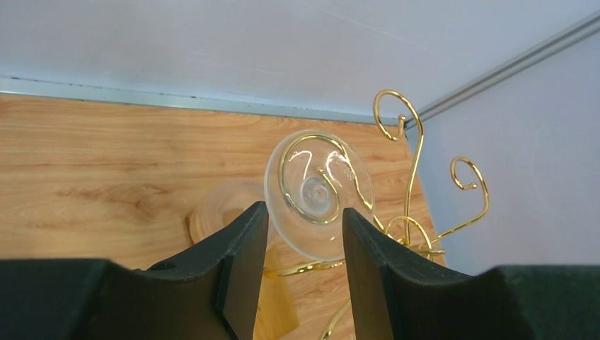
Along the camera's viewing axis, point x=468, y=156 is 786 millimetres out.
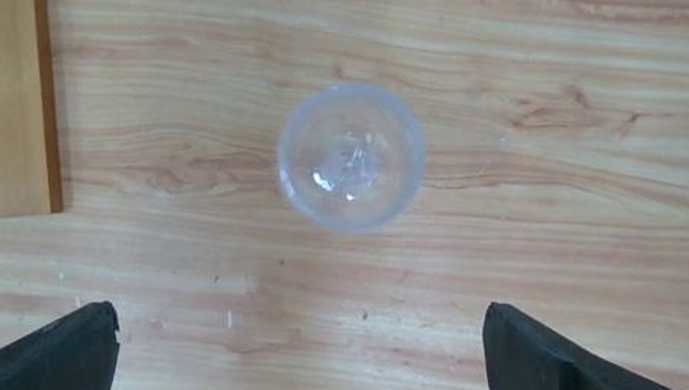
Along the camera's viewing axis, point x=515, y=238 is 438 millimetres out.
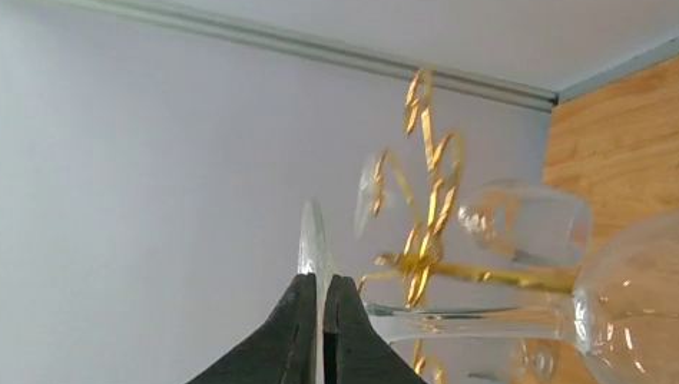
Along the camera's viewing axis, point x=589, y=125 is 861 millimetres out.
